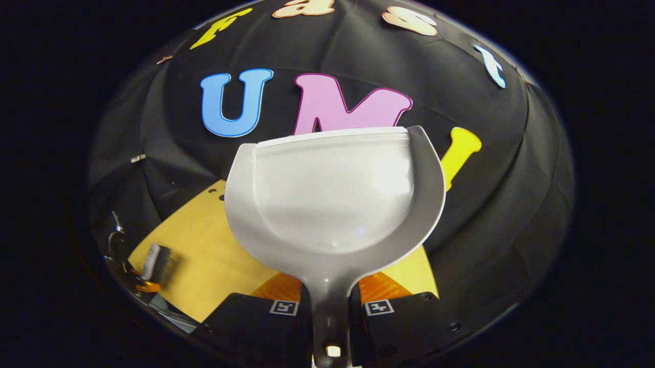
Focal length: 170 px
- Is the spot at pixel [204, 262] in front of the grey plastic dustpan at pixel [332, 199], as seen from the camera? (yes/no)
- No
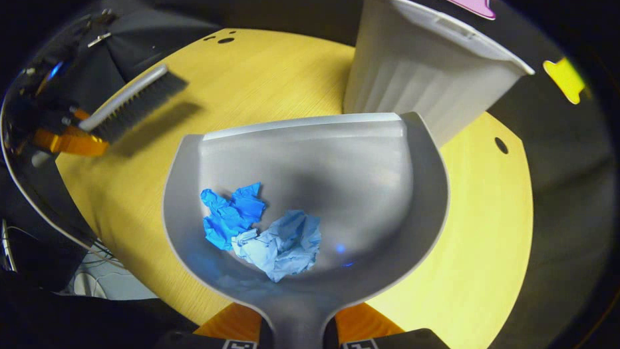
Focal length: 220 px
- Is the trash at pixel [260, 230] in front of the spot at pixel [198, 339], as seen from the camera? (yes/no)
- No
